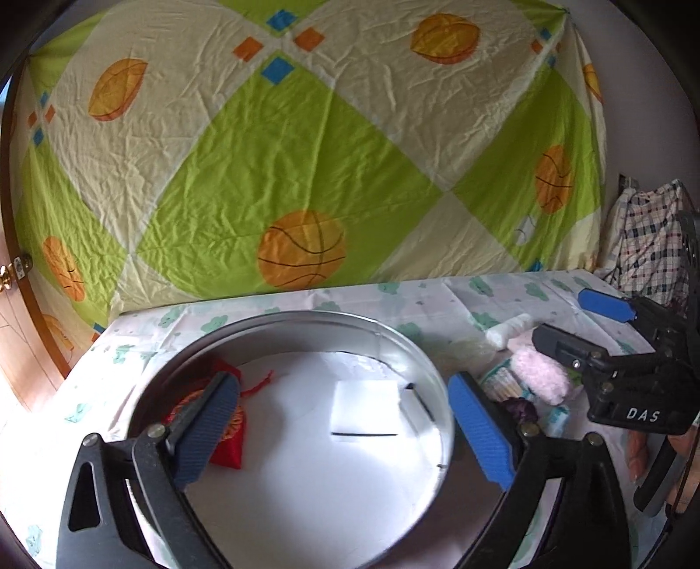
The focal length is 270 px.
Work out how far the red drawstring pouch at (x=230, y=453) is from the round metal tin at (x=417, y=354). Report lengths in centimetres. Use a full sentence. In the real scene, the red drawstring pouch at (x=230, y=453) and the round metal tin at (x=417, y=354) are separated by 18.5 cm, point to point.
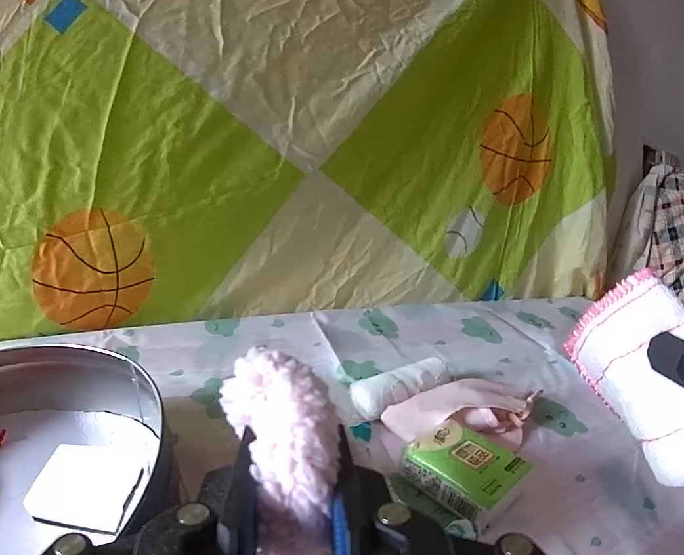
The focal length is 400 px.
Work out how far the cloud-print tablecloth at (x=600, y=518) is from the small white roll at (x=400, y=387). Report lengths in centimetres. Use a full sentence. In the real scene, the cloud-print tablecloth at (x=600, y=518) and the small white roll at (x=400, y=387) are separated by 17.5 cm, point to point.
